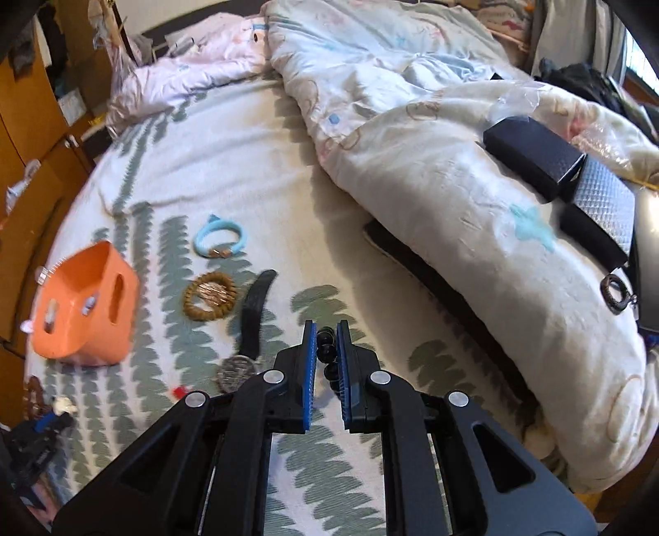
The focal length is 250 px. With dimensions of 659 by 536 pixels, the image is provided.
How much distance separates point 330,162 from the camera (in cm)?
30.8

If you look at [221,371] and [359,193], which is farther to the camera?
[359,193]

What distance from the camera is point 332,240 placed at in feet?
0.932

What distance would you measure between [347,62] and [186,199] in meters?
0.608

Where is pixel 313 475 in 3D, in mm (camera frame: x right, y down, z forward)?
(-9, 165, 149)

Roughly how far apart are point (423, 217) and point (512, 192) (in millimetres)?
82

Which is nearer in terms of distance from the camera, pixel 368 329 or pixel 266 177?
pixel 368 329

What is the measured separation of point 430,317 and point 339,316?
0.089 meters

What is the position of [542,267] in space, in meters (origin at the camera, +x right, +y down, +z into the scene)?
(0.142, 0.002, 0.122)

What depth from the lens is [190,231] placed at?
0.296 meters

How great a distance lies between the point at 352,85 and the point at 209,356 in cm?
44.0

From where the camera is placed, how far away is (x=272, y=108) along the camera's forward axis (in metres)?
0.510

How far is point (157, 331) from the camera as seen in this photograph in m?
0.217

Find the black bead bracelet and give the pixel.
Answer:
(328, 355)

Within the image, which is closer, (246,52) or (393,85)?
(393,85)

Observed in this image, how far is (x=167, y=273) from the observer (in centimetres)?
25.6

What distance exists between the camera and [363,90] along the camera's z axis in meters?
0.335

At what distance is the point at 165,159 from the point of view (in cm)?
43.4
